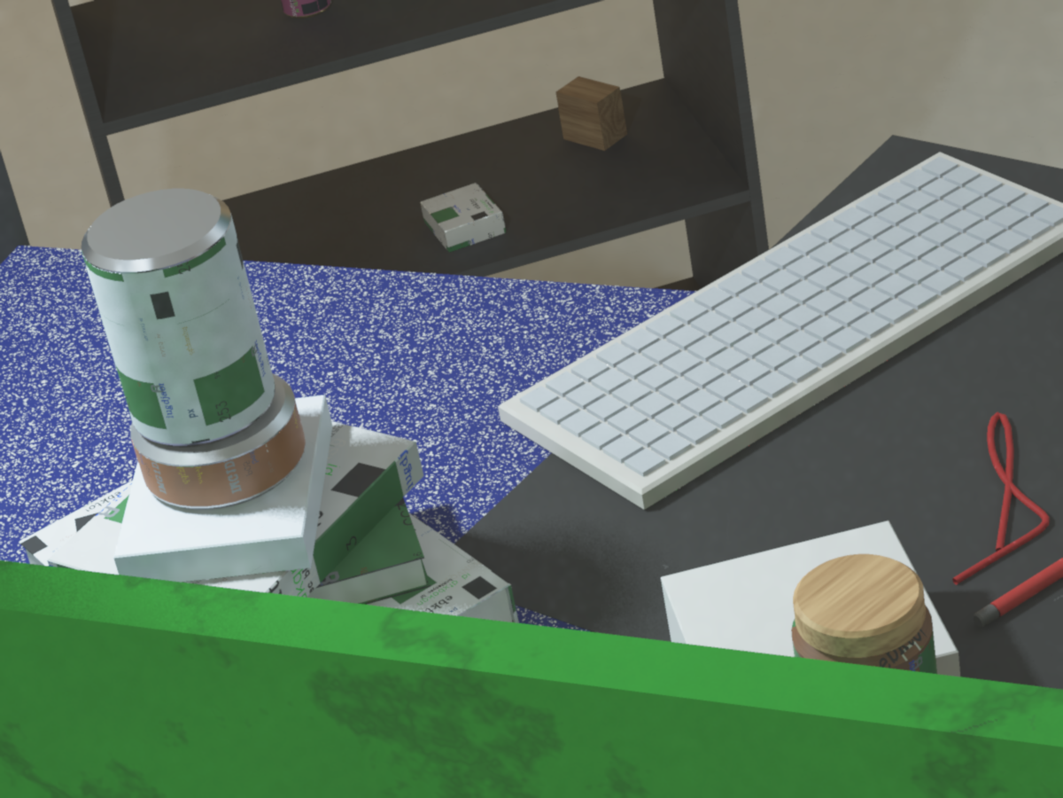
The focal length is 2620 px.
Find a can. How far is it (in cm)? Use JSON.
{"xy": [179, 316], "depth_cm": 125.6}
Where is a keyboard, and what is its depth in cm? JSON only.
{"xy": [788, 328], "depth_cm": 151.8}
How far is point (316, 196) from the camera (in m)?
3.080
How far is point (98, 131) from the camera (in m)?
2.684
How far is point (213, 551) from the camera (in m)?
1.294
